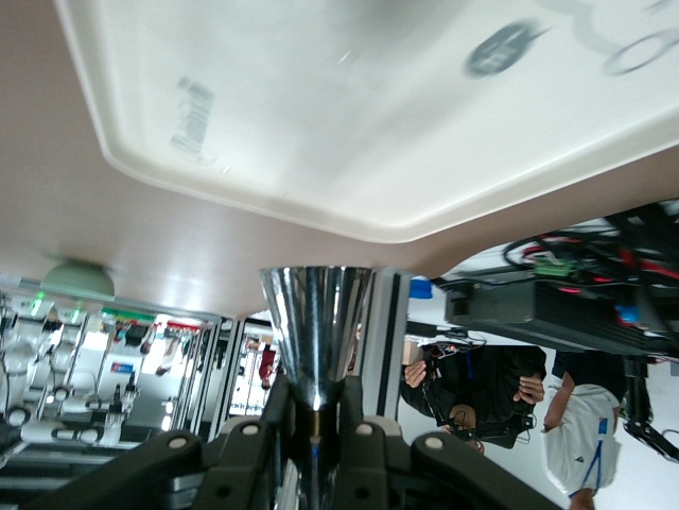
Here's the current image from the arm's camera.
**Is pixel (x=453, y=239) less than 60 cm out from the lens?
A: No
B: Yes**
B

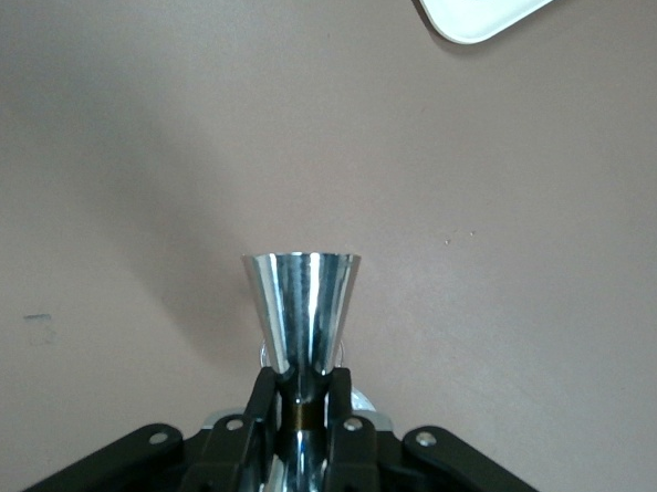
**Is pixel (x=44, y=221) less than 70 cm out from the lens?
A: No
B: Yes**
B

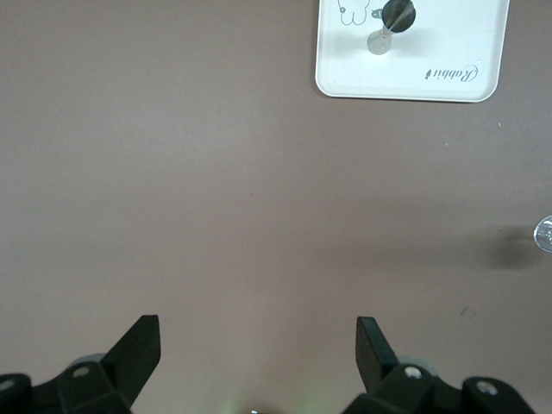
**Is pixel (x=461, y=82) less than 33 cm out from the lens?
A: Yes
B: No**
B

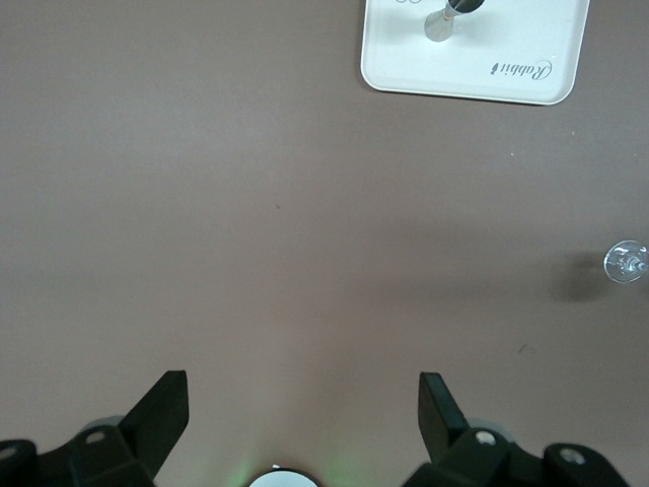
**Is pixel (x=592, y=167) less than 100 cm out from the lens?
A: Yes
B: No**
A

